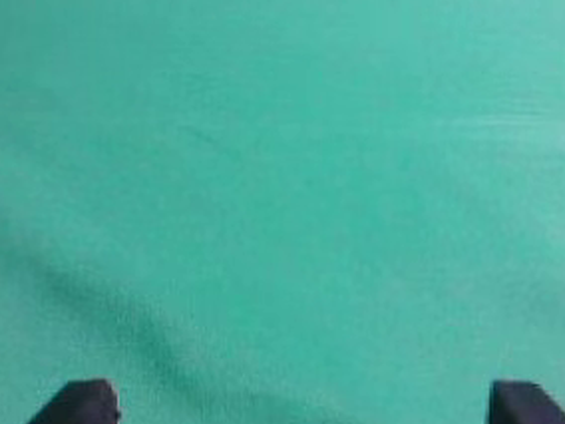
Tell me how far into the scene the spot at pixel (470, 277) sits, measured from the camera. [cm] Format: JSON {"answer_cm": 28.5}
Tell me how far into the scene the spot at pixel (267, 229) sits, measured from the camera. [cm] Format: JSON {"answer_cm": 29.6}
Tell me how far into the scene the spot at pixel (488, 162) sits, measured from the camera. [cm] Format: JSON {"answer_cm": 32.8}
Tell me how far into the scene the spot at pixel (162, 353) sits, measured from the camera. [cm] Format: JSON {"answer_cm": 25.8}
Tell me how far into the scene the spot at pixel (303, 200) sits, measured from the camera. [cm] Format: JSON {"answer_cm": 30.9}
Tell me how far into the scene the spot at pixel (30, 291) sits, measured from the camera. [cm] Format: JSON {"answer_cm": 27.2}
